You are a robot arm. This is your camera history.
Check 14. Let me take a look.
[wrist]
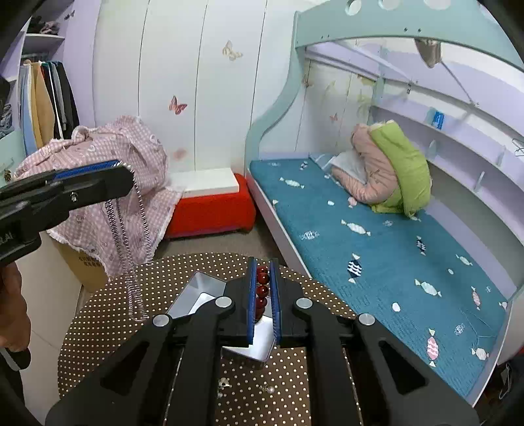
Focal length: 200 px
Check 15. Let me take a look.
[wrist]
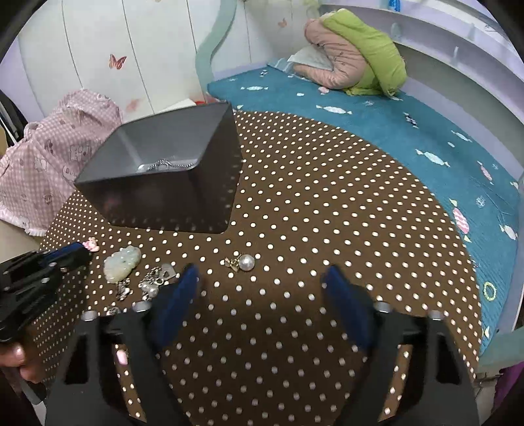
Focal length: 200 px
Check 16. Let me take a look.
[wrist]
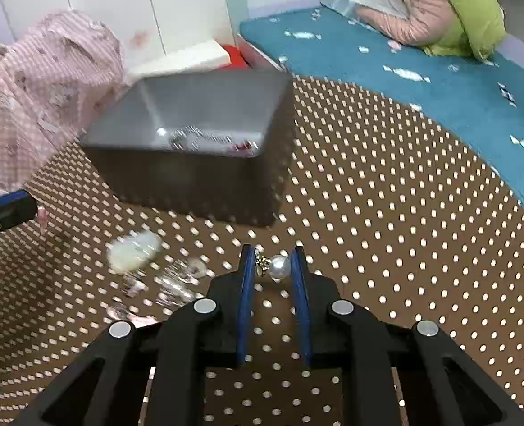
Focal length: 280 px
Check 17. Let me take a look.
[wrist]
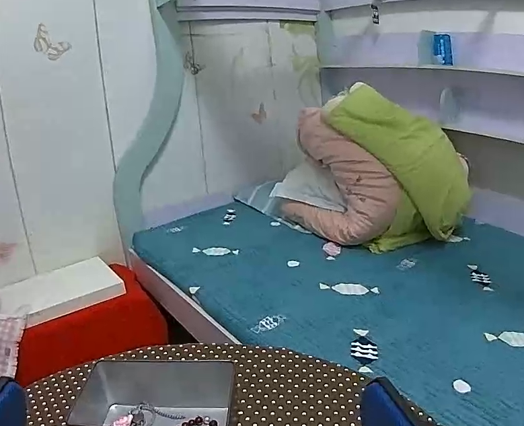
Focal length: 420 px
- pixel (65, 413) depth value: 38.0 cm
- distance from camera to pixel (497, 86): 136.0 cm
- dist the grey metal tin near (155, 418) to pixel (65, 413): 10.7 cm
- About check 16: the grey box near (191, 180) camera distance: 16.5 cm
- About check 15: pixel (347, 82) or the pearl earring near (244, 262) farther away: pixel (347, 82)
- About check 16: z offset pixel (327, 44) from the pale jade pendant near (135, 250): 76.6 cm
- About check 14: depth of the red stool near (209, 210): 125.5 cm
